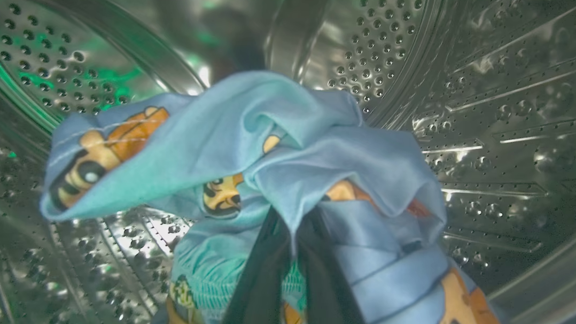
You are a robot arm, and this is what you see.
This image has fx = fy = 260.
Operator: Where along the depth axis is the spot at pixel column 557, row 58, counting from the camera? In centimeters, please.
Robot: 17.4 centimeters or so.
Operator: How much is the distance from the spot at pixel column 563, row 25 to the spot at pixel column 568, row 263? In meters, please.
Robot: roughly 0.175 meters
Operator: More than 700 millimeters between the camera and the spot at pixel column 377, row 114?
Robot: Nope.
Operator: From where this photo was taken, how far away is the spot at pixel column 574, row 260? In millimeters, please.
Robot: 101 millimeters.
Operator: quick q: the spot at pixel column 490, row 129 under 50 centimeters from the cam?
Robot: Yep.
